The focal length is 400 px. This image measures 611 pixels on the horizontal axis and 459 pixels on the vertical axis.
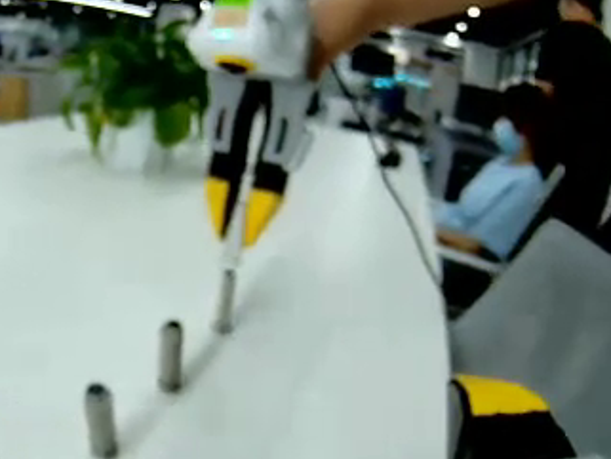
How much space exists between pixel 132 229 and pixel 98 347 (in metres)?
0.24

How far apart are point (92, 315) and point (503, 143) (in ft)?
4.06

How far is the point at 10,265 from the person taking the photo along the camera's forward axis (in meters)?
0.34

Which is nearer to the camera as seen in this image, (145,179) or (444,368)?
(444,368)

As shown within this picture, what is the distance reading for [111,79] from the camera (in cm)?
62.1

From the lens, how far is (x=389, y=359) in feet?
1.15

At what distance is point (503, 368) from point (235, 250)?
254 mm

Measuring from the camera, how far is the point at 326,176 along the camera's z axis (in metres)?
0.94

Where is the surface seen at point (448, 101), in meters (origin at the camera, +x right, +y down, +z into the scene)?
(2.108, -1.739, 5.349)

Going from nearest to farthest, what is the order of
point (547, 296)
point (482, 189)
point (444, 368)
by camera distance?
point (547, 296)
point (444, 368)
point (482, 189)

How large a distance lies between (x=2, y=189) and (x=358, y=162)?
0.93 meters

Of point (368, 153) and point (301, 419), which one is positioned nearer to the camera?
point (301, 419)

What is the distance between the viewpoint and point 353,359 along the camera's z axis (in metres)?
0.34

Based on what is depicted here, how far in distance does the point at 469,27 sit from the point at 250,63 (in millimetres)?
6534

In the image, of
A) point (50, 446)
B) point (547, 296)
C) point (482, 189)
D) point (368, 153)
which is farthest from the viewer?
point (368, 153)

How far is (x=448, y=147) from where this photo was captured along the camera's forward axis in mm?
2767

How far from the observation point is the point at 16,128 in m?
0.92

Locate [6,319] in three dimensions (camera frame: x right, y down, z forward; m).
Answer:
(-0.247, 0.083, 0.269)

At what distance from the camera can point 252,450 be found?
0.757ft

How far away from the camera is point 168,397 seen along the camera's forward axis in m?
0.26

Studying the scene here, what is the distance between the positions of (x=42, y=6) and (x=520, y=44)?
23.238 feet

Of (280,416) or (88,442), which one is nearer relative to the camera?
(88,442)

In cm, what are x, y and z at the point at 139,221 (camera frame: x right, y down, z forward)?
(-22.2, -0.9, 51.3)
